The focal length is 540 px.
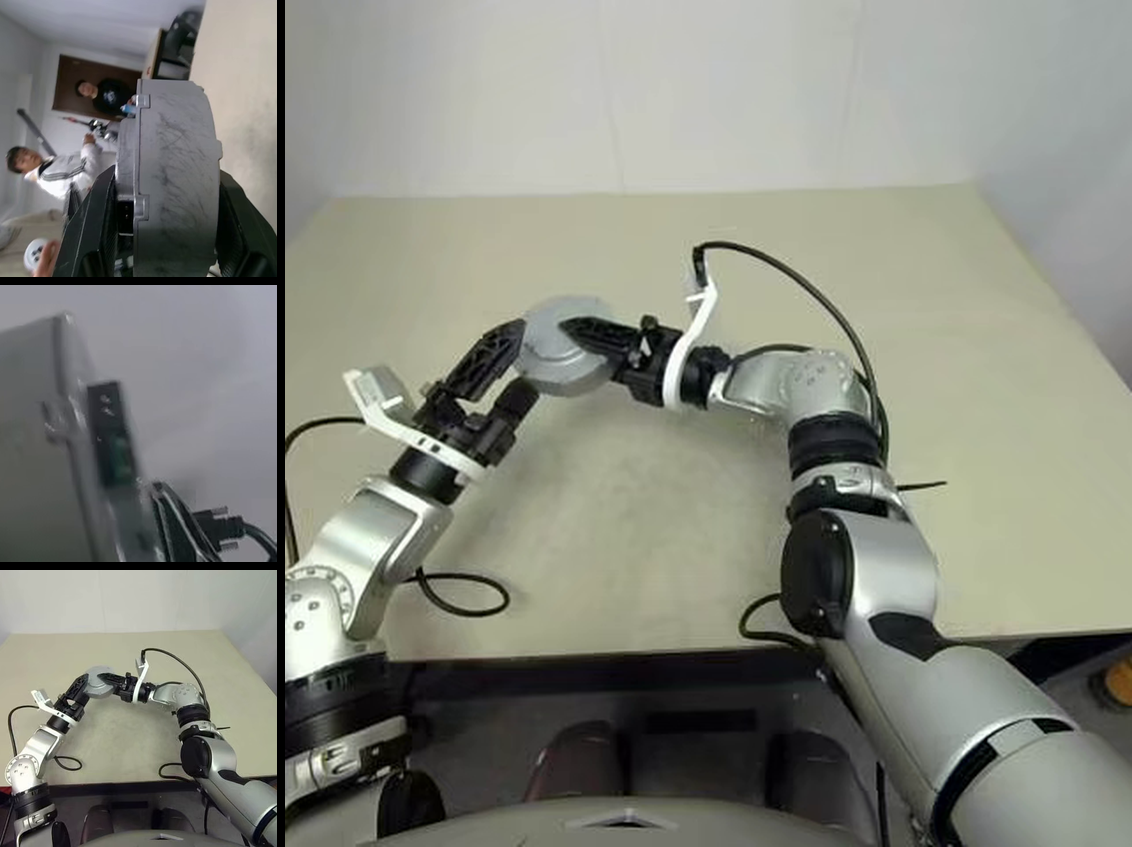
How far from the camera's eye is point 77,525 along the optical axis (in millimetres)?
81

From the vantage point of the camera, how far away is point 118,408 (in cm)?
9.6

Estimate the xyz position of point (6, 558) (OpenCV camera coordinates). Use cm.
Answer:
(-2.1, 2.2, 8.2)

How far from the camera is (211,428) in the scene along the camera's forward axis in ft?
2.891

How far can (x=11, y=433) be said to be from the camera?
0.084m

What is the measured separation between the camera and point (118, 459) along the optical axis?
0.291 feet

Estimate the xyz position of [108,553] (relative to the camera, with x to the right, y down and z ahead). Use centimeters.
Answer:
(-0.5, 2.0, 8.1)

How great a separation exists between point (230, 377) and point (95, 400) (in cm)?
76.6

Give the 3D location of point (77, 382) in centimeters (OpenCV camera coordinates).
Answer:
(-1.1, -0.7, 9.2)

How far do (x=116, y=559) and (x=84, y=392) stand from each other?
0.100ft

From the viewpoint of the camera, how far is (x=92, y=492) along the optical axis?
82mm

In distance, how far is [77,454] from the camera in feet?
0.271

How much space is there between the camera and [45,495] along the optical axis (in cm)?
8.1

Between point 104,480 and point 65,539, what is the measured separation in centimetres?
1.1

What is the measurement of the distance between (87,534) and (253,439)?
856 mm

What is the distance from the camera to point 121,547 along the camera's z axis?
87 mm
